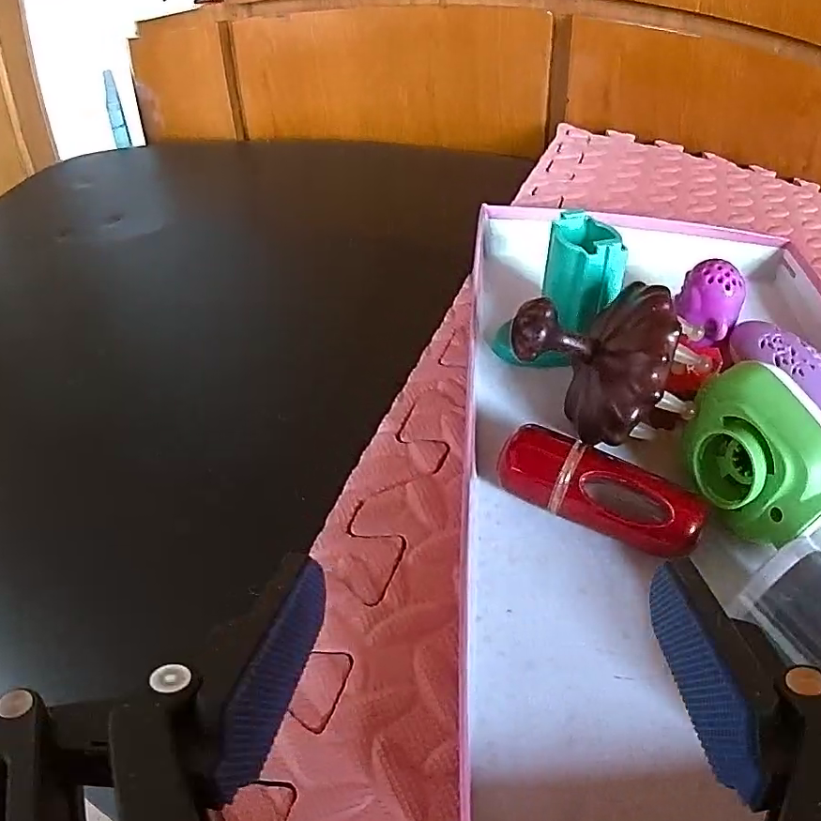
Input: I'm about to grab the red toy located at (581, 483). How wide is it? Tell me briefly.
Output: About 2.4 cm across.
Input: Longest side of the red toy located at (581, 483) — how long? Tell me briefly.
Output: Maybe 7.0 cm.
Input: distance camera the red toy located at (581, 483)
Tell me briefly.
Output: About 18.2 cm.
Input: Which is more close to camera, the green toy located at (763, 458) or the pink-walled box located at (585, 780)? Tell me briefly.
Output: The pink-walled box is the nearer one.
